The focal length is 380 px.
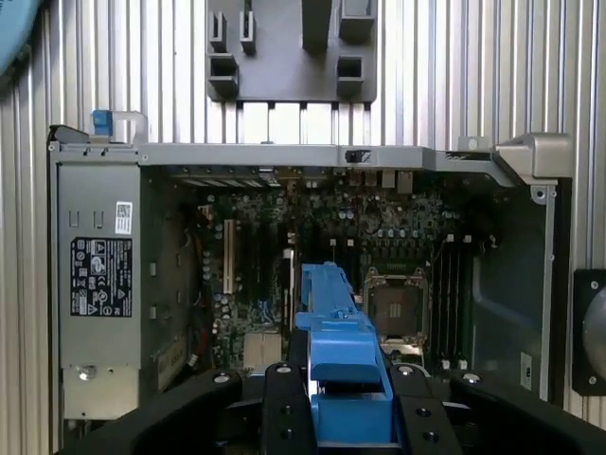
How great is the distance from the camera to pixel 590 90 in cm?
45.8

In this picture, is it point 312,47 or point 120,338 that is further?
point 312,47

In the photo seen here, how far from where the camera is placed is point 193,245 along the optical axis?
0.431 meters

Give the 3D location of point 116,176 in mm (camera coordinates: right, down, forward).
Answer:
(-149, -45, 299)

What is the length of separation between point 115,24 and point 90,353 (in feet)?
1.307

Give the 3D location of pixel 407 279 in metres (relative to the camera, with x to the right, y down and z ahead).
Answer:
(0.125, 0.055, 0.447)

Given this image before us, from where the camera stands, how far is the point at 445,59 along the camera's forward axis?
460 millimetres

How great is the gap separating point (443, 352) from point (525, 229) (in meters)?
0.188

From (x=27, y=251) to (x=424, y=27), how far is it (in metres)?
0.578

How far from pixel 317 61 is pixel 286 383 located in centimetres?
43.3

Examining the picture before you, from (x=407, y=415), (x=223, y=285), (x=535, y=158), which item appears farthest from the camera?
(x=223, y=285)

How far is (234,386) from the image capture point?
0.109 metres

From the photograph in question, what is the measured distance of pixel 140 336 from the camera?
30.4 centimetres

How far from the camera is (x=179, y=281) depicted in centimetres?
39.3

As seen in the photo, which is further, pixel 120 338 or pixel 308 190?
pixel 308 190

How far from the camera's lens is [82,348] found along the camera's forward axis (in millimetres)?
304

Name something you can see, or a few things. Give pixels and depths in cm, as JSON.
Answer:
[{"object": "table slats", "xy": [473, 66], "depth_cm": 45.8}]

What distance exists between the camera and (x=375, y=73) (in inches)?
18.07
